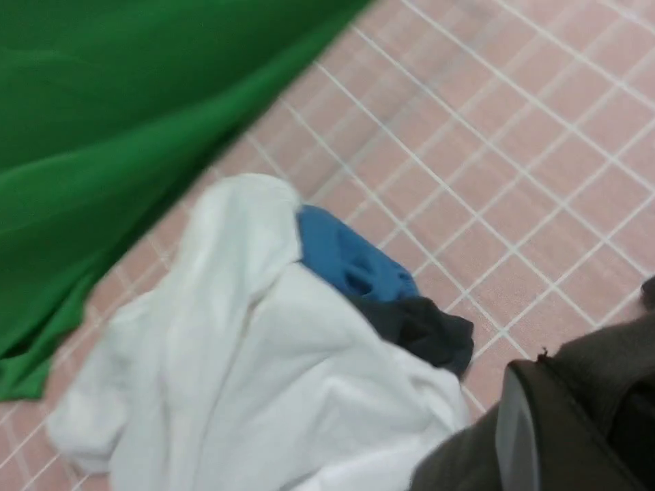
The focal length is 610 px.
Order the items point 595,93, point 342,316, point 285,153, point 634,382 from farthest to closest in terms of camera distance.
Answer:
1. point 285,153
2. point 595,93
3. point 342,316
4. point 634,382

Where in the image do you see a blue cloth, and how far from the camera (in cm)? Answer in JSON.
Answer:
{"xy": [344, 255], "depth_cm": 44.9}

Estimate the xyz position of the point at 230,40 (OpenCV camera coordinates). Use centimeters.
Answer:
(-8.3, -17.6, 53.3)

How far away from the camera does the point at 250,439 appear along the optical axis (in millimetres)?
399

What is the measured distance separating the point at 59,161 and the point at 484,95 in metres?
0.36

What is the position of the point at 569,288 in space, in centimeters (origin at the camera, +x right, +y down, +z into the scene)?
(17.0, 3.0, 43.5)

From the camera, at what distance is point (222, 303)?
0.41 meters

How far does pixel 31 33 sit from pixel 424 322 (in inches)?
13.44

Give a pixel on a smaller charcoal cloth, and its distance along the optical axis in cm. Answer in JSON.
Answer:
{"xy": [426, 330], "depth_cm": 40.5}

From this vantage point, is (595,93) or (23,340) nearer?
(595,93)

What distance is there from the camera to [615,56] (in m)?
0.47

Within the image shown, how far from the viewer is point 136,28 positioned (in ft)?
1.57

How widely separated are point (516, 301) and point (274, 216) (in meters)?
0.19

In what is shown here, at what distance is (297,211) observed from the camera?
0.47 metres

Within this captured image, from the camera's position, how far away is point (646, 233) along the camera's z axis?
42.4 cm

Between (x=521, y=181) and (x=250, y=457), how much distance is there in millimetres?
282

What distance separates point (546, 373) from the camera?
10.8 cm

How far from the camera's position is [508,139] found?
1.599ft

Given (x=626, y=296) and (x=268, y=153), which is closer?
(x=626, y=296)

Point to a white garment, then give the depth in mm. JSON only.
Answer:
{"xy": [241, 369], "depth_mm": 390}
